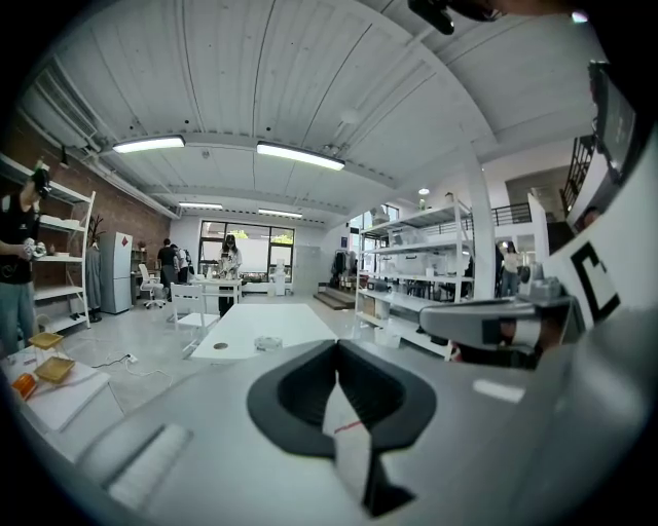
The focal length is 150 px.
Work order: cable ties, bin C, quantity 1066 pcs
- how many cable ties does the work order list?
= It lists 1066 pcs of cable ties.
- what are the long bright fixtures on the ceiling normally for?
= They're normally used to light up the room.
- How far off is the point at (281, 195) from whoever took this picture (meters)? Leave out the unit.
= 3.65
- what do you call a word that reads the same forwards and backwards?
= It's called a palindrome.
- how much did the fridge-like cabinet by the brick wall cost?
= can't tell from a photo
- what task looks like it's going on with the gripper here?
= gripping a thin whitish piece
